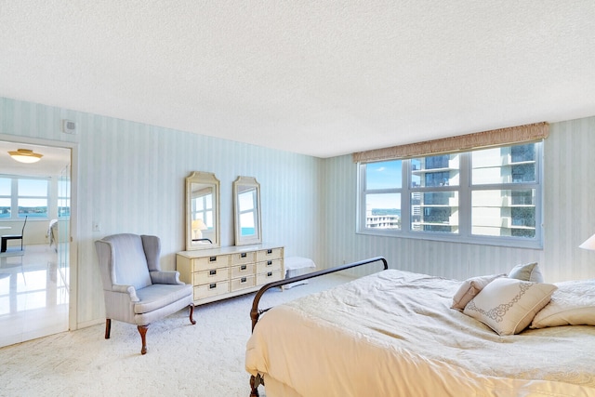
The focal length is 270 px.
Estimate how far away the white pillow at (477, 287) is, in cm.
190.1
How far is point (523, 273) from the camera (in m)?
1.928
